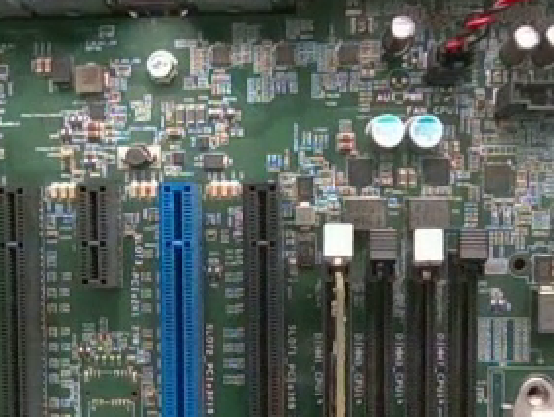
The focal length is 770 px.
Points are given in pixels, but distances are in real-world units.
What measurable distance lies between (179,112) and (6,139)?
45 millimetres

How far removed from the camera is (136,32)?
7.84 inches

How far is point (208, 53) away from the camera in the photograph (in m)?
0.198

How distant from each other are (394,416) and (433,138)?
7.0 centimetres

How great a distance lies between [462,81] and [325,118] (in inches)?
1.39

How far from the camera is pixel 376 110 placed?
7.67 inches

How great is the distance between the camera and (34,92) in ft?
0.658

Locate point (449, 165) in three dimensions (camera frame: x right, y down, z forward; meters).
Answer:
(0.043, -0.011, 0.192)

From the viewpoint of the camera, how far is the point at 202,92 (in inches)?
7.79

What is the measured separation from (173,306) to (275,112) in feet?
0.180

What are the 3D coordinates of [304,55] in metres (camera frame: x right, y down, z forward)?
(0.007, -0.038, 0.196)

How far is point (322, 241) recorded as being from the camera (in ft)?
0.581

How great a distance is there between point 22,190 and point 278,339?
2.90 inches

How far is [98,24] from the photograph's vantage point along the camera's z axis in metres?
0.200

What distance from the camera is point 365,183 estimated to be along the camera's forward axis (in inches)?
7.64

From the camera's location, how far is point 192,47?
0.198 metres

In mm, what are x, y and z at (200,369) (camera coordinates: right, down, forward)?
(-19, 41, 193)
